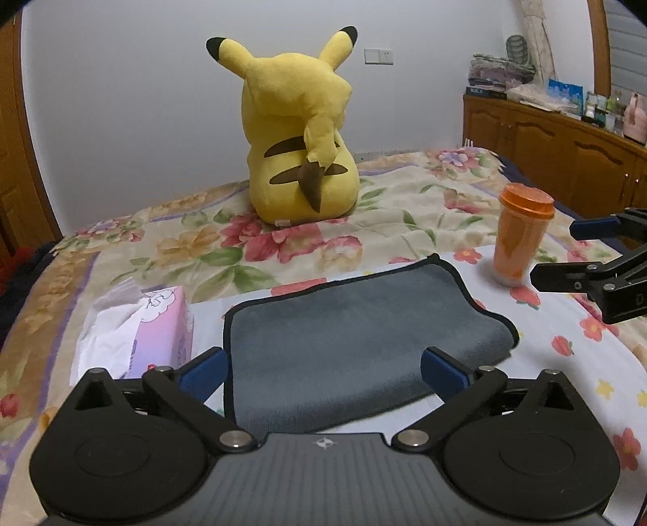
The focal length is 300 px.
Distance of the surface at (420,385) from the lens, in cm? 25.3 cm
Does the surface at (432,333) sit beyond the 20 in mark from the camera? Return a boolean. False
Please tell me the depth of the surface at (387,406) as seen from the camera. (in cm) 24.8 cm
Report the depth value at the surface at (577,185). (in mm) 960 mm
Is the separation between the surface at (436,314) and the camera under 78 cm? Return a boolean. True
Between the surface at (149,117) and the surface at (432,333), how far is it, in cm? 156.1 cm
